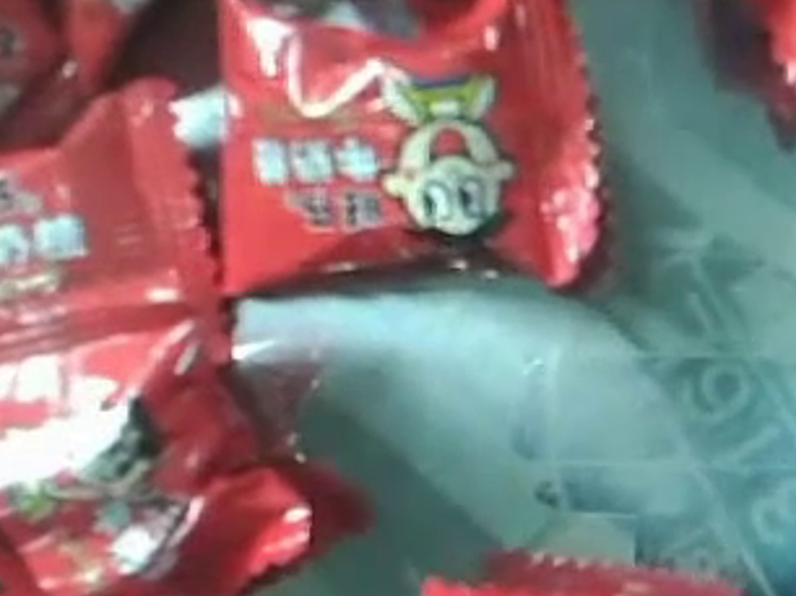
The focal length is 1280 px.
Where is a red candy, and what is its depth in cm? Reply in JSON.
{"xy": [378, 152], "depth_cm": 12.0}
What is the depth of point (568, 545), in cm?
13.4
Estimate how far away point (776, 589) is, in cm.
13.1
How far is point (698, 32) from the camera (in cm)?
13.2
